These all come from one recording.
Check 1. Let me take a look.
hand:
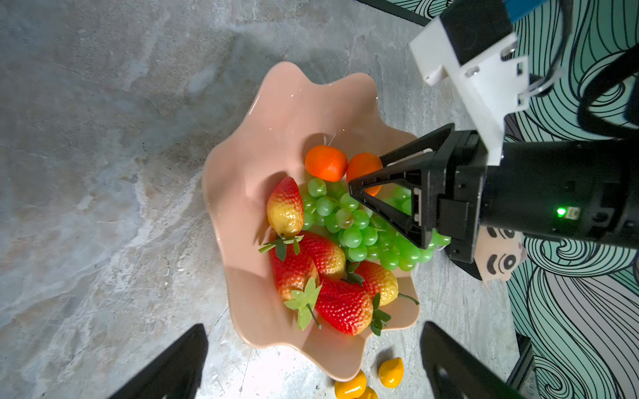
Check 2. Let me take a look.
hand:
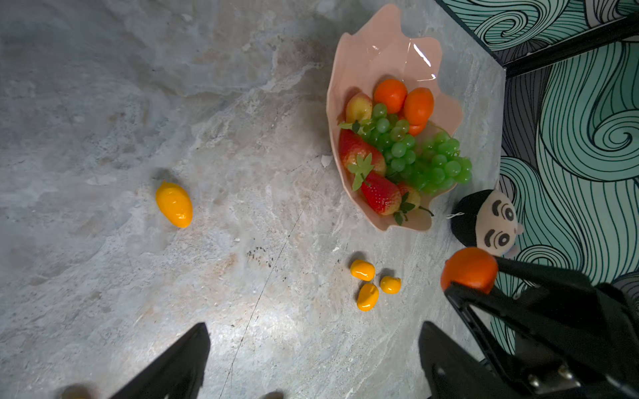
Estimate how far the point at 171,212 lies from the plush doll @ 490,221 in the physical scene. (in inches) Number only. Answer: 18.9
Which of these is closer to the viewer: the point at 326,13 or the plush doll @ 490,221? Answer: point at 326,13
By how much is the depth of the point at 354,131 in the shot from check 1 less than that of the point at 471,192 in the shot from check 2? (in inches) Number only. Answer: 9.9
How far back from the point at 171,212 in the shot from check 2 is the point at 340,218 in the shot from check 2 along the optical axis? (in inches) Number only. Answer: 4.7
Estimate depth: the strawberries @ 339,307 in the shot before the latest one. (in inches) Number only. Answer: 7.9
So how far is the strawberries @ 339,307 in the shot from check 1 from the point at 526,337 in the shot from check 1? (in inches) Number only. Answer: 26.5
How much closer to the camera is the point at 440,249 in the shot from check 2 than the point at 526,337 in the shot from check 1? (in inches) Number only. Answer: 4.9
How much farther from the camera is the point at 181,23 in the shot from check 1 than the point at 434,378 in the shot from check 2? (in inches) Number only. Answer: 4.5
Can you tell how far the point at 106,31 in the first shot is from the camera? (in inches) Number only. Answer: 6.7
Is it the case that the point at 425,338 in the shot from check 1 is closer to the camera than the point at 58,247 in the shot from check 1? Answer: yep
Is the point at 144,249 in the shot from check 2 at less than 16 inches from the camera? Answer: yep
